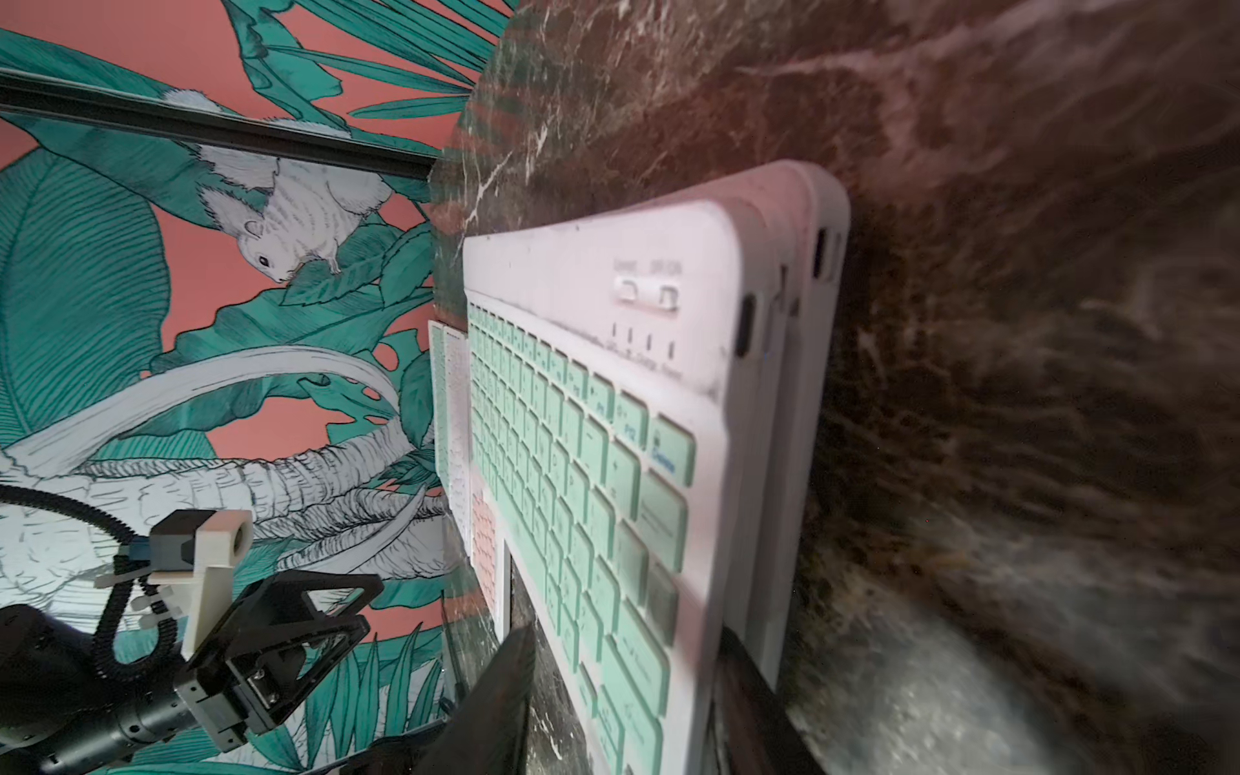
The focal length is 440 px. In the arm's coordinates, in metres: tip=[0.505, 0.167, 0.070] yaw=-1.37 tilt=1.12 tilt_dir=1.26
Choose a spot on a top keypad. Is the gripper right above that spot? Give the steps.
Top keypad: at (570, 469)
Going straight down, the gripper lands at: (651, 635)
Gap right in the image ≈ -0.048 m
Gap up in the image ≈ 0.028 m
Image right, in the arm's axes = (cos(yaw), sin(yaw)) = (cos(-1.37), sin(-1.37)) = (0.199, -0.980)
Image up, in the arm's axes = (-sin(yaw), cos(yaw)) = (0.980, 0.199)
Move = gap right × image right + gap up × image up = -0.048 × (0.199, -0.980) + 0.028 × (0.980, 0.199) = (0.018, 0.053) m
Goal = tip + move = (0.505, 0.167) + (0.018, 0.053) = (0.523, 0.220) m
Distance to move = √(0.018² + 0.053²) = 0.056 m
Lined up (within 0.02 m)? 0.056 ≥ 0.02, so no
